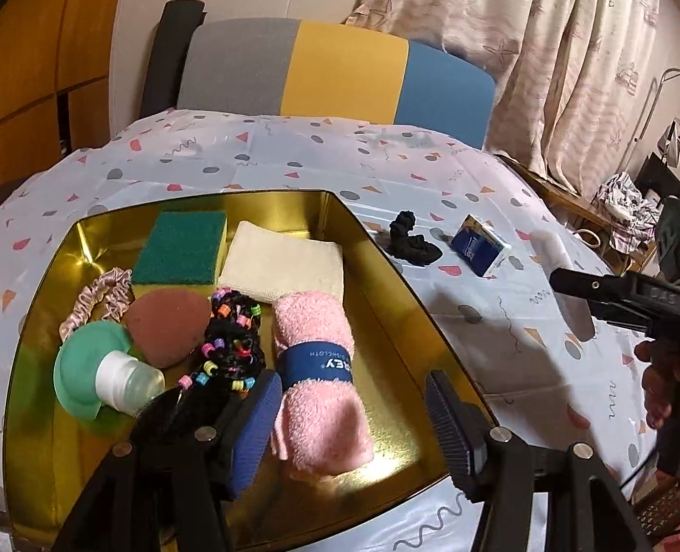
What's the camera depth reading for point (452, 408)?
Roughly 8.5 centimetres.
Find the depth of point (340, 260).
Depth: 27.0 centimetres.
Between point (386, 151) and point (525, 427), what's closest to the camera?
I'd say point (525, 427).
